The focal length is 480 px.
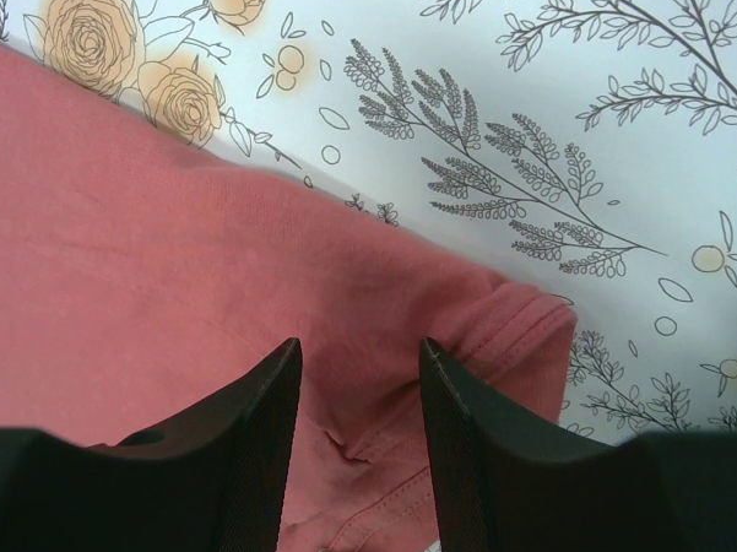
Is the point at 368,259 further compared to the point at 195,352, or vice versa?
the point at 195,352

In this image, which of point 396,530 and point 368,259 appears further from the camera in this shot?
point 396,530

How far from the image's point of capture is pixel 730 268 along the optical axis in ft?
0.46

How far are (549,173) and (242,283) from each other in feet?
0.34

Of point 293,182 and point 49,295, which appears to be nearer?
point 293,182

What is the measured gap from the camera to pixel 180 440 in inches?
2.80

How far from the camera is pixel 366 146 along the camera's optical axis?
15.4cm

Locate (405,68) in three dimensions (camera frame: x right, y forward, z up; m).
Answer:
(0.011, 0.147, 0.063)

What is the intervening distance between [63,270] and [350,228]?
0.377 ft

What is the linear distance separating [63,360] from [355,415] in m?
0.12

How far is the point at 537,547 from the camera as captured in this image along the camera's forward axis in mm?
54

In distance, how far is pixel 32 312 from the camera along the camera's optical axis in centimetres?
18.9

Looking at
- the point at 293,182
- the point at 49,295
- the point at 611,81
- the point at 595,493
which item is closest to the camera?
the point at 595,493

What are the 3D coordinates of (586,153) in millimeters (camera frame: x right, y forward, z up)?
(64, 141, 36)

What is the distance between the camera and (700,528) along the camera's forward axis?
0.03 meters

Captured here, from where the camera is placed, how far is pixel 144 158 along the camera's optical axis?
0.16 m

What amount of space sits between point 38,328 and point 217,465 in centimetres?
16.8

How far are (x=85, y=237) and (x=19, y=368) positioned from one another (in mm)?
74

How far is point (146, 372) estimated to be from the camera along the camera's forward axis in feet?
0.60

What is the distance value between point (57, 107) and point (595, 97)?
0.17 meters

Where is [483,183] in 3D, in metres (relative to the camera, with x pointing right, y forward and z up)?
(0.035, 0.149, 0.028)

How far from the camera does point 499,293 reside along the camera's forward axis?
5.52 inches

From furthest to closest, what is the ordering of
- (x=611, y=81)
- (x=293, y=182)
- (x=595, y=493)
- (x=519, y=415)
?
(x=293, y=182) > (x=611, y=81) > (x=519, y=415) > (x=595, y=493)
